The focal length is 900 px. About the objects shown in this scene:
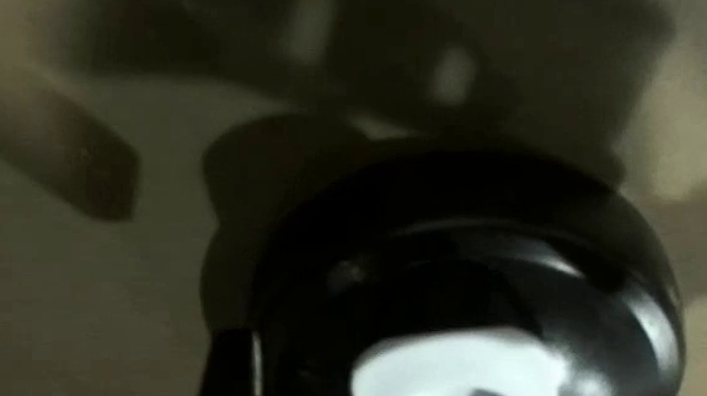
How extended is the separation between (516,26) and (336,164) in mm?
44

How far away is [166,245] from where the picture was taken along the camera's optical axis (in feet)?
0.64

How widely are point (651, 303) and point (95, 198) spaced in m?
0.11

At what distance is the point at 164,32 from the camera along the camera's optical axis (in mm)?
165

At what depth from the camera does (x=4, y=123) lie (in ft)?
0.58

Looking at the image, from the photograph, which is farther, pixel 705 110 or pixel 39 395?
pixel 39 395

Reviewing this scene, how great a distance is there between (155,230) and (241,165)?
2.6 cm

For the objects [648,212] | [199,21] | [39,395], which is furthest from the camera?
[39,395]

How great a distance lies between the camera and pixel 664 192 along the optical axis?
184 millimetres

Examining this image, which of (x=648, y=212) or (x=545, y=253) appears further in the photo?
(x=648, y=212)

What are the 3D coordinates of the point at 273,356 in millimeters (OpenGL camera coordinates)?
(-16, -32, -177)

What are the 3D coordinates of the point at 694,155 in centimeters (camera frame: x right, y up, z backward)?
(6.6, 0.8, -17.8)

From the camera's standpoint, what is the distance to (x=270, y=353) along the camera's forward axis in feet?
0.58

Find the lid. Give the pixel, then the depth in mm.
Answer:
(624, 323), 170 mm

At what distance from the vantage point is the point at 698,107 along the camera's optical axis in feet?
0.56

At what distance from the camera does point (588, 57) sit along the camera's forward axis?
0.17 m

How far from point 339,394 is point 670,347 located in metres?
0.07

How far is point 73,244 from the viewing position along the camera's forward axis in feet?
0.65
